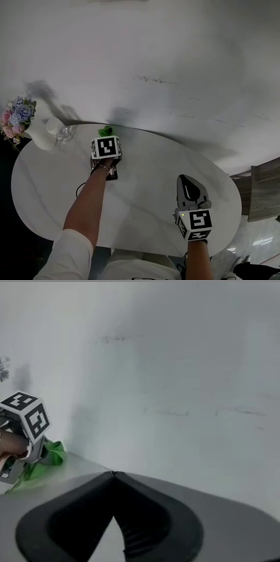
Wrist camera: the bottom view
1. what depth is the surface at 90,372 at
In mm, please. Leave out the unit.
338
2. Is the surface at 226,317 nearer to the point the photo was taken from than the cloth at 42,455? (yes/no)
yes
3. does the camera sit more than 600 mm from the surface at 26,474
(yes/no)
no
4. Quick sanity check: the surface at 16,446 more than 430 mm out from the camera? (yes/no)
no
5. Compare the depth of the surface at 237,339 and the surface at 117,369; which is closer to the camera?
surface at 237,339
6. please estimate depth for the surface at 3,432
In mm, please. Leave out the unit.
206
